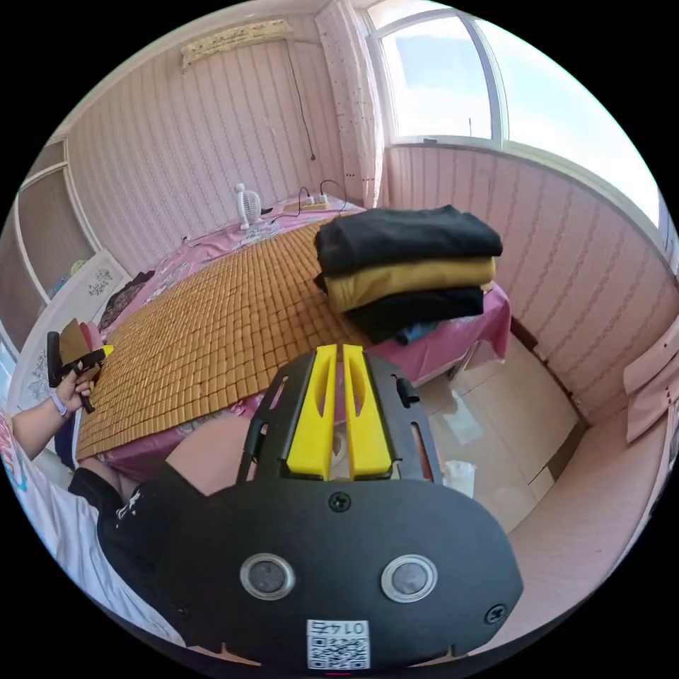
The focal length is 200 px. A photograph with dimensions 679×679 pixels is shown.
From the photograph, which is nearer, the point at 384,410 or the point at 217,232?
the point at 384,410

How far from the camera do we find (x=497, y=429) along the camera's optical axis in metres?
0.640

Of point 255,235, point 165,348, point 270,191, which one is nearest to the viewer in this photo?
point 165,348

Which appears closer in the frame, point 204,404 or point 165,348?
point 204,404

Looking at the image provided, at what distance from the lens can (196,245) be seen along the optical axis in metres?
1.188

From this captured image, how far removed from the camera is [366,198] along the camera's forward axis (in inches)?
50.77

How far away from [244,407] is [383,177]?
5.635 feet

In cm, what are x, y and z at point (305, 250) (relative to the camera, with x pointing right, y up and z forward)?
(-12.4, 34.3, 65.0)

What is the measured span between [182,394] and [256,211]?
120.5 centimetres

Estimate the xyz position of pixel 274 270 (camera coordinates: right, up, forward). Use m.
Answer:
(-0.215, 0.251, 0.598)

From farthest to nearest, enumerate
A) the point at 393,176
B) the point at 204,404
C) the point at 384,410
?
the point at 393,176, the point at 204,404, the point at 384,410

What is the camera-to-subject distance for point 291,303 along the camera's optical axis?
0.466 m

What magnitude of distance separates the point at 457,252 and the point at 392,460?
0.317m

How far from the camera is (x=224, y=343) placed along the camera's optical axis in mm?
424

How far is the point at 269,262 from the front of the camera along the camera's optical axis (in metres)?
0.652

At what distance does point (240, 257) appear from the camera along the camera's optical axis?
75.1cm

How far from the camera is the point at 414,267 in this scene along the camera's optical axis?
0.267m

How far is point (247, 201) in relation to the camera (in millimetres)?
952

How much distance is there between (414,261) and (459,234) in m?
0.090

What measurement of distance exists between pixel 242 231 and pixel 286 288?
0.900m

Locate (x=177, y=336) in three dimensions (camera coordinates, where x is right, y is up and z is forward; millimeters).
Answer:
(-500, 35, 488)

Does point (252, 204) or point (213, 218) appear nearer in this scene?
point (252, 204)

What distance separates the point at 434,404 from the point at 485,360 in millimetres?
288
